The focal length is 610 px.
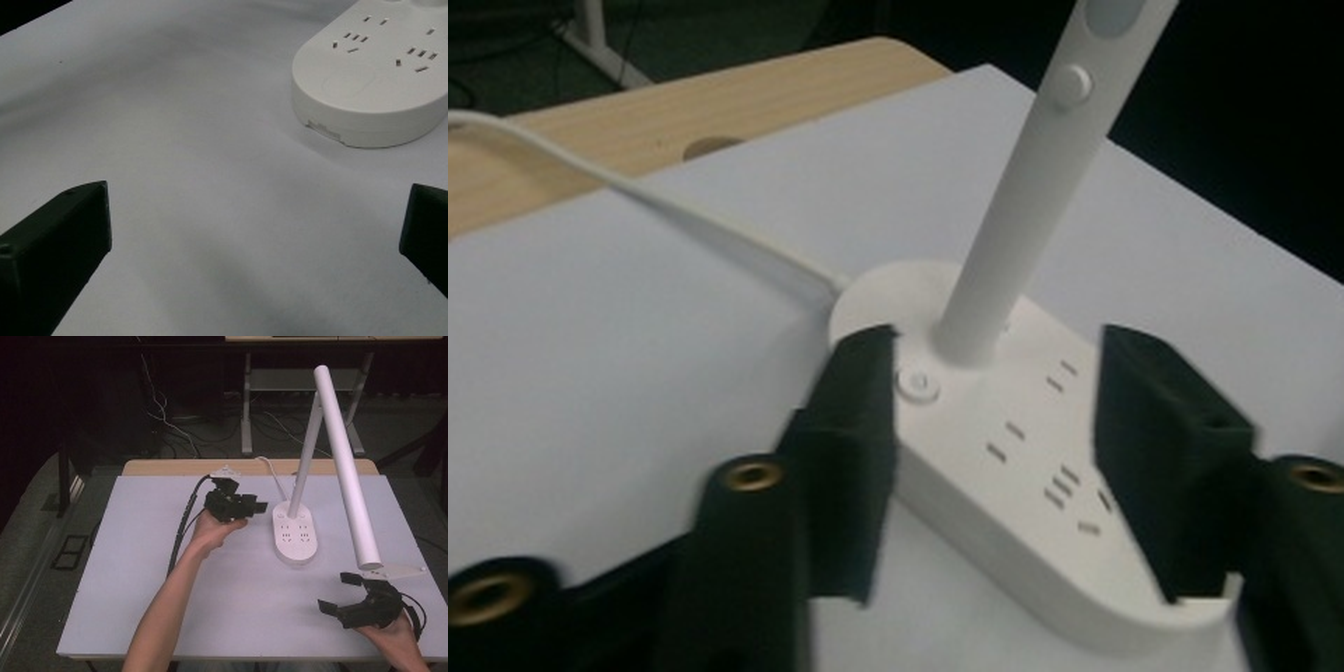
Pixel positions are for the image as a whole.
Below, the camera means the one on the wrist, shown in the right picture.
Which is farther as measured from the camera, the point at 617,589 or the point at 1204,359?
the point at 1204,359

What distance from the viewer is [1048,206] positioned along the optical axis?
174mm

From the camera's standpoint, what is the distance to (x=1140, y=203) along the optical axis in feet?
1.330

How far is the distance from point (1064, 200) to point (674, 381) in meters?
0.154

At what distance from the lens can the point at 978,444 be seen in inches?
8.14

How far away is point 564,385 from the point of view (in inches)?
8.72

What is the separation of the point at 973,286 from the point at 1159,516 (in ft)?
0.435

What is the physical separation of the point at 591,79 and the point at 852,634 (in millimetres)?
1790

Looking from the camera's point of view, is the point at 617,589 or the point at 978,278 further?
the point at 978,278

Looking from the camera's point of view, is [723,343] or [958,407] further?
[723,343]

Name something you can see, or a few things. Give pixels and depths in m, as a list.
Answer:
- stem (1023,211): 0.178 m

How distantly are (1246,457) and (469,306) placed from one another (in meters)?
0.259

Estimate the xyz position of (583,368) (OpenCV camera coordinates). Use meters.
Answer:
(-0.112, 0.012, 0.228)

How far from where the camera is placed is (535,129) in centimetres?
34.4

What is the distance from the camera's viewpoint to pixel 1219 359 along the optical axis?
0.317 m

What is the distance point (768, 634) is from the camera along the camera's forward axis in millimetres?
48

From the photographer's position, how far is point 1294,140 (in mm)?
541

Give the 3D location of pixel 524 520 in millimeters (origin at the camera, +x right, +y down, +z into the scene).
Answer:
(-110, 55, 189)
